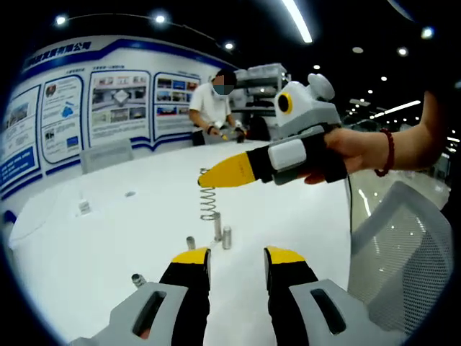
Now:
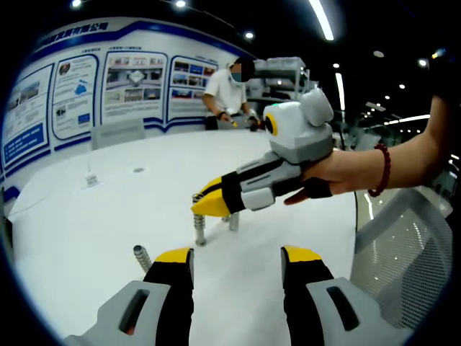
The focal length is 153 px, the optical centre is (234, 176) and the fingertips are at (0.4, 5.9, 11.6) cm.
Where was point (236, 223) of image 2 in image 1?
[229, 241]
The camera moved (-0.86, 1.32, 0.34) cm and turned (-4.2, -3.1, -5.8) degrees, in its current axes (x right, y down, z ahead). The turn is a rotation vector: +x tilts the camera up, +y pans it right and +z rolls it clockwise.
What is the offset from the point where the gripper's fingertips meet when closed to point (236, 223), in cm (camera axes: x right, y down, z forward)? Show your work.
Same point in image 1: (229, 241)
Lens distortion: small
With the camera's turn undone = (229, 241) rotated by (4.2, 3.1, 5.8) degrees = (231, 228)
Disparity in x = 231 - 236 = -5 px, too small to triangulate
Estimated depth ≈ 25.8 cm
Right of the camera ≈ 0.4 cm
Down from the camera ≈ 8.2 cm
From the fingertips = (right, down, depth) - fingertips = (0.4, 8.2, 25.8) - (0.4, 5.9, 11.6) = (0.0, 2.3, 14.2) cm
Would the fingertips close on that exact spot? no
